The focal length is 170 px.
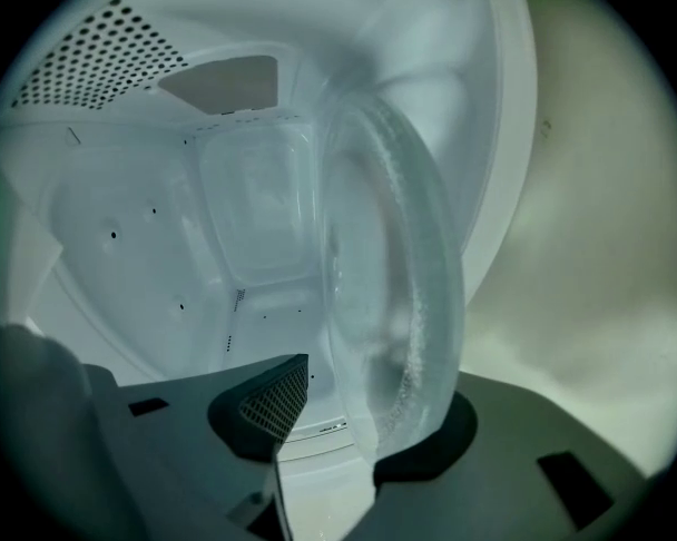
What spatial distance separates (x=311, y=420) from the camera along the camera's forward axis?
0.151 m

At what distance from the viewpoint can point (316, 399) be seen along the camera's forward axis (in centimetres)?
17.4

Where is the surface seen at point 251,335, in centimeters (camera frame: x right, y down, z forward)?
(-14.9, 11.0, 25.7)

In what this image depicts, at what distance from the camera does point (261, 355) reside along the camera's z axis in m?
0.226

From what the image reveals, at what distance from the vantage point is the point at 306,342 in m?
0.255

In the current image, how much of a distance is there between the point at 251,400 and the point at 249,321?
0.273 m

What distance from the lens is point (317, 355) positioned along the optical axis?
233mm

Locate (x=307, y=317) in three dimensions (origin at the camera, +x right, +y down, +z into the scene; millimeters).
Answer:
(-56, 86, 296)

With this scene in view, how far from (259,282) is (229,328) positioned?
0.351ft

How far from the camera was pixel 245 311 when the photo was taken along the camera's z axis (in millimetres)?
298

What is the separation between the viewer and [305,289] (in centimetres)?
33.3

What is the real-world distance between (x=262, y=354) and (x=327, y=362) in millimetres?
101

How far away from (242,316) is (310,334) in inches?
5.41

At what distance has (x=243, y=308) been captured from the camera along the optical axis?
0.985 feet

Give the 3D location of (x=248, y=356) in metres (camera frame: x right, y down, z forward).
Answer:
(-0.137, 0.130, 0.221)

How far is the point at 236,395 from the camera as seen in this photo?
0.045m
